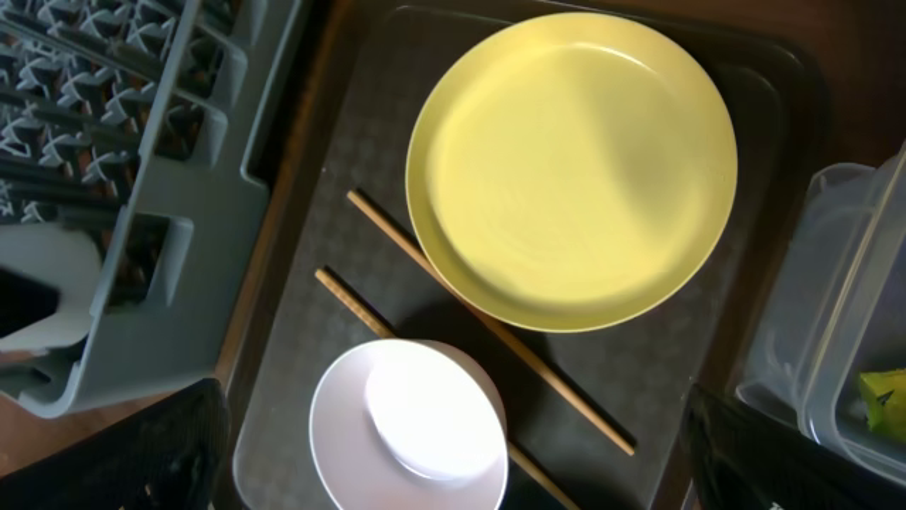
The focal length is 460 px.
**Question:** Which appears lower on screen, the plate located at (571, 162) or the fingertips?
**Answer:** The fingertips.

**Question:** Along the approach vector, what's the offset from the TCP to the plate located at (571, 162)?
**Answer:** 8.2 inches.

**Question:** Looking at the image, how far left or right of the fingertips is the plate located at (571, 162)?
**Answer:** 2.9 inches to the right.

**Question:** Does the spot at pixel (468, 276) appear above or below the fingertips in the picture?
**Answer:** Above.

